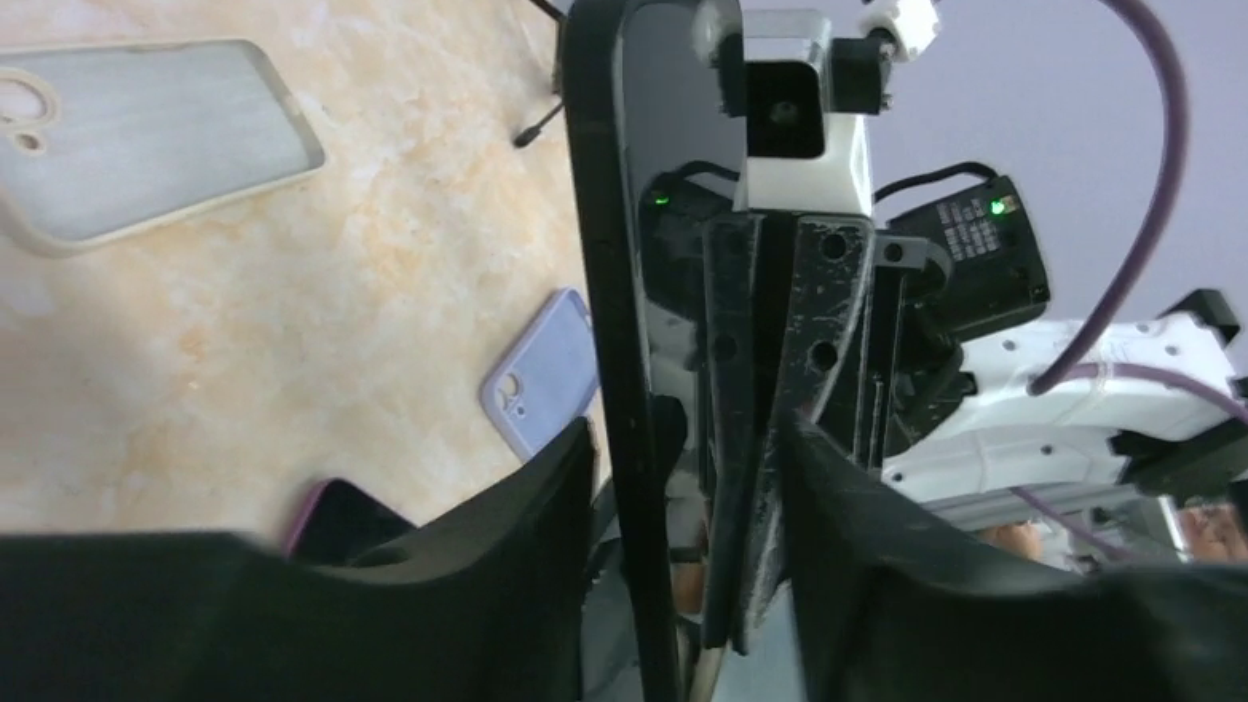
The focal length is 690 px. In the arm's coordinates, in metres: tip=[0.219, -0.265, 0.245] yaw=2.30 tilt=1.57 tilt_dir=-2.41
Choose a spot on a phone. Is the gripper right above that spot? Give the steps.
Phone: at (345, 522)
Going straight down, the gripper lands at: (147, 616)
Offset right in the image ≈ 0.056 m
Offset up in the image ≈ 0.056 m
Image right, in the arm's axes = (cos(yaw), sin(yaw)) = (cos(2.30), sin(2.30)) = (-0.666, 0.746)
Image up, in the arm's axes = (-sin(yaw), cos(yaw)) = (-0.746, -0.666)
Move = offset right × image right + offset up × image up = 0.056 × (-0.666, 0.746) + 0.056 × (-0.746, -0.666) = (-0.079, 0.004) m
Target = tip + move = (0.219, -0.265) + (-0.079, 0.004) = (0.140, -0.261) m
Length of the move = √((-0.079)² + 0.004²) = 0.079 m
Lined up (within 0.02 m)? 0.079 ≥ 0.02, so no
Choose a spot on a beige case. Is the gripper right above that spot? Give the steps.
Beige case: at (152, 128)
Going straight down, the gripper lands at: (147, 616)
Offset right in the image ≈ -0.093 m
Offset up in the image ≈ 0.185 m
Image right, in the arm's axes = (cos(yaw), sin(yaw)) = (cos(2.30), sin(2.30)) = (-0.666, 0.746)
Image up, in the arm's axes = (-sin(yaw), cos(yaw)) = (-0.746, -0.666)
Move = offset right × image right + offset up × image up = -0.093 × (-0.666, 0.746) + 0.185 × (-0.746, -0.666) = (-0.076, -0.193) m
Target = tip + move = (0.219, -0.265) + (-0.076, -0.193) = (0.143, -0.458) m
Length of the move = √((-0.076)² + (-0.193)²) = 0.207 m
Lined up (within 0.02 m)? 0.207 ≥ 0.02, so no
